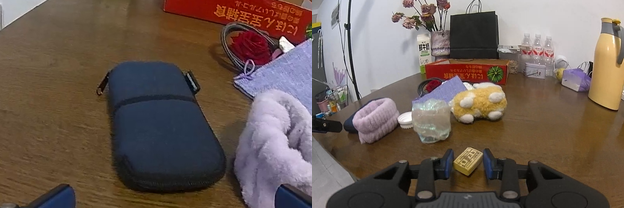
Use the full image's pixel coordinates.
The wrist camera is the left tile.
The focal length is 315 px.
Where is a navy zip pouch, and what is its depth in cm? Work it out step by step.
Position in the image: (160, 127)
Endpoints: (112, 138), (204, 115)
Apparent size = sqrt((204 - 112)^2 + (138 - 115)^2) = 95 px
True size: about 6.9 cm
Depth = focal length * true size / apparent size = 315 * 6.9 / 95 = 22.9 cm
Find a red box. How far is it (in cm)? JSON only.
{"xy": [244, 6], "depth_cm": 51.1}
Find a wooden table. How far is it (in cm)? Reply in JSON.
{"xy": [9, 115], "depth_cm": 23.1}
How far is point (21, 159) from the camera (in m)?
0.20
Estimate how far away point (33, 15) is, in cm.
42.1
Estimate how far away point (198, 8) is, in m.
0.52
